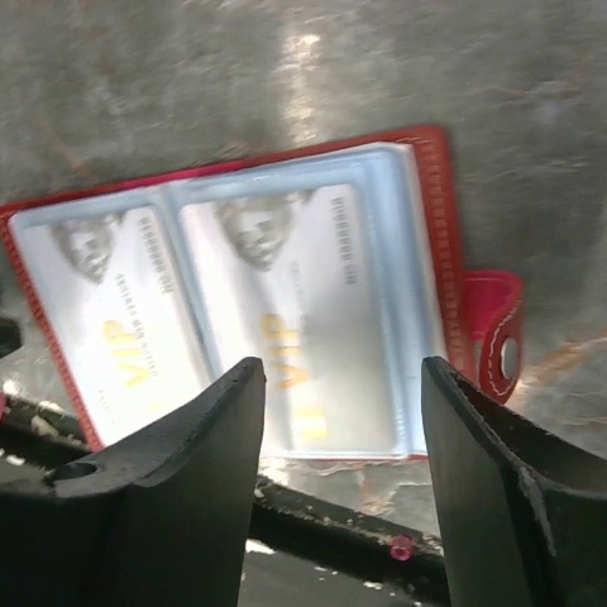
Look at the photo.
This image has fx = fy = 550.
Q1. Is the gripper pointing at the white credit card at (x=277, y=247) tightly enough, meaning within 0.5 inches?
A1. no

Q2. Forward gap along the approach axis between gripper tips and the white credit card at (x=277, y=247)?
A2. 3 centimeters

